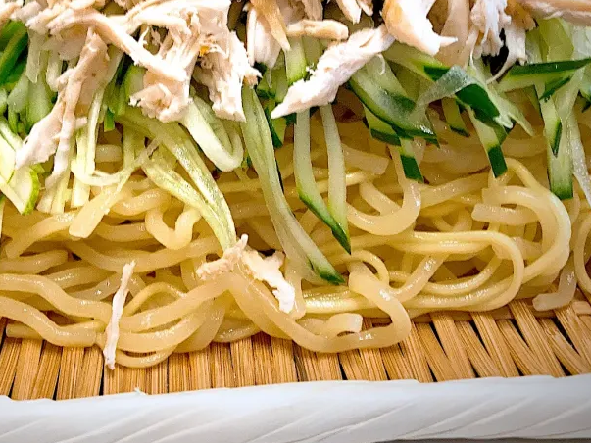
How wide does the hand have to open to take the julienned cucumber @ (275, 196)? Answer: 0.2 inches
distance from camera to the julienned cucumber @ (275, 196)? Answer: 12.6 inches
